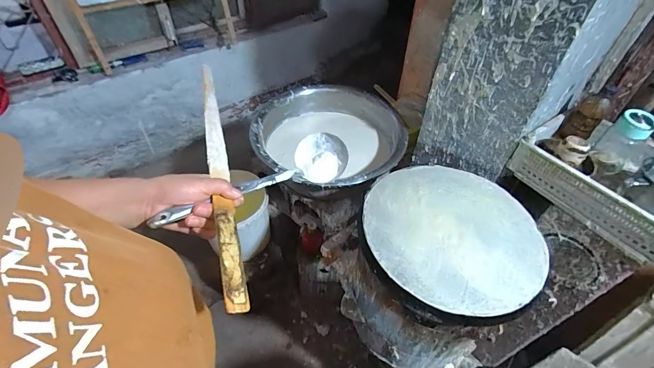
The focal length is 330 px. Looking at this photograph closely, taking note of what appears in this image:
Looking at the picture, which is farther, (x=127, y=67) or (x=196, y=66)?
(x=196, y=66)

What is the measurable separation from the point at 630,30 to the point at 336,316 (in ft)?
3.789

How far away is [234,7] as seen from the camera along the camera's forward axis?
1491 millimetres

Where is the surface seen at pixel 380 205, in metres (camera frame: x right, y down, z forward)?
(0.116, 0.046, 0.706)

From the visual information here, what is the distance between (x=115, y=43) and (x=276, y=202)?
0.845 meters

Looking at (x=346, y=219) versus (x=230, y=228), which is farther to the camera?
(x=346, y=219)

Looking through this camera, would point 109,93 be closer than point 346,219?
No

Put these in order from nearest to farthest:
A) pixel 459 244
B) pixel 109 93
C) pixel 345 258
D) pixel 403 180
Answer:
pixel 459 244 < pixel 403 180 < pixel 345 258 < pixel 109 93

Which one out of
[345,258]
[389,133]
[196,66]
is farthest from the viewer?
[196,66]

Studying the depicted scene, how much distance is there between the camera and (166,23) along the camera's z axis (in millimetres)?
1259

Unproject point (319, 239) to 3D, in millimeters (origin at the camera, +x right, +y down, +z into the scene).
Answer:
(-24, 185, 1090)

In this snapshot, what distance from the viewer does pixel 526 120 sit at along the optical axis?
0.647m

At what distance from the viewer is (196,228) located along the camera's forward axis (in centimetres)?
41.2

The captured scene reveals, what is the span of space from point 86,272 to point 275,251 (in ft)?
3.207

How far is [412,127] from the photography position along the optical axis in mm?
1204

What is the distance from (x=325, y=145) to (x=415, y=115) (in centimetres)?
65.1

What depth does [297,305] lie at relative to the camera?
4.343 ft

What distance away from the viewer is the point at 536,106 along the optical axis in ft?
2.001

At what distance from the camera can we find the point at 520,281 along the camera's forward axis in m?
0.577

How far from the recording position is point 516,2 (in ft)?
1.716

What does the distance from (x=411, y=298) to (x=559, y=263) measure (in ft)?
1.361

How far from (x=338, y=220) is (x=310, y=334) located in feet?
1.838

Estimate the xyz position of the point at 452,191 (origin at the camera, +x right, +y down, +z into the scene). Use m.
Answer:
(0.276, 0.016, 0.715)
